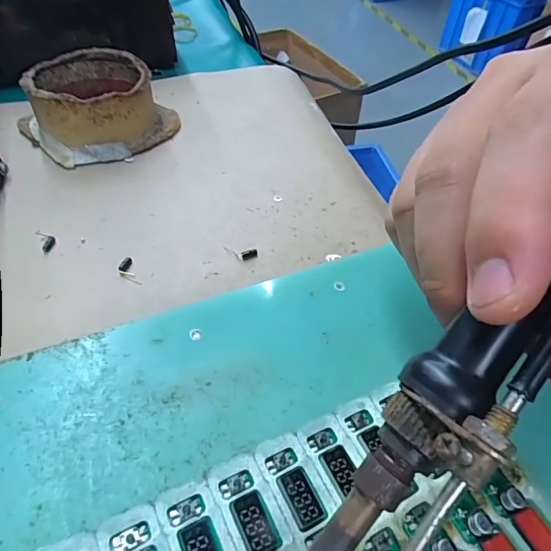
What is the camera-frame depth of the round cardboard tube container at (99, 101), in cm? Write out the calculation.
Edge pixels: (39, 144), (175, 112)
Real span across the view ≈ 10.2 cm
Span in the image = sqrt((175 - 39)^2 + (144 - 112)^2) = 140 px
Focal length ≈ 420 px
Distance = focal length * real span / span in the image = 420 * 10.2 / 140 = 30.6 cm
